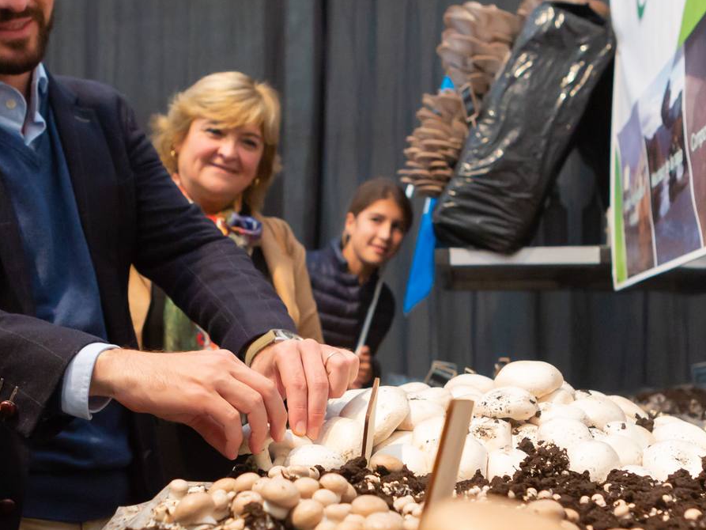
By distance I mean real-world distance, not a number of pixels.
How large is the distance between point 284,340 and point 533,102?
153 centimetres

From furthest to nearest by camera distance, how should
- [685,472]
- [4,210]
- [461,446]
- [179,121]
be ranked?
[179,121] > [4,210] > [685,472] > [461,446]

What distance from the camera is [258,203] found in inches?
99.9

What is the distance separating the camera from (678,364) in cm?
293

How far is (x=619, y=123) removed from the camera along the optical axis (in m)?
2.24

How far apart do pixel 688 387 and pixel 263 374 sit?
4.25 ft

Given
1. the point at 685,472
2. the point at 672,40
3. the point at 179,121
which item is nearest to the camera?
the point at 685,472

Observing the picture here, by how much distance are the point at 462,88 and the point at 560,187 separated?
0.51 meters

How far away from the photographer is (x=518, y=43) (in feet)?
8.37

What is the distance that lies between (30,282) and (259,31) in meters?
2.43

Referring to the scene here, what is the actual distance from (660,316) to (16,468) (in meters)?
2.34

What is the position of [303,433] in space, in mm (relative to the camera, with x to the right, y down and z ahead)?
(-52, 177, 1008)

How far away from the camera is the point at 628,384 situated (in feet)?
10.2

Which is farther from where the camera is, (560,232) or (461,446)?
(560,232)

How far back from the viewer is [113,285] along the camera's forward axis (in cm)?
128

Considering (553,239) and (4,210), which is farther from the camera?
(553,239)

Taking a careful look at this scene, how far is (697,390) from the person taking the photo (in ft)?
6.11

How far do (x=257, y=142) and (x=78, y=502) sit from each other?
1.30 m

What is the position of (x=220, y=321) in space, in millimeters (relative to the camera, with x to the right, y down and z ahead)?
(-177, 76, 1287)

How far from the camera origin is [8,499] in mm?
1075

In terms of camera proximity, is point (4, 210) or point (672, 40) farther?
point (672, 40)

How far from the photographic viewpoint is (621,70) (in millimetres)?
2285

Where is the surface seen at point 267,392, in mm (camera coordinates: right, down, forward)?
(-82, 123, 924)
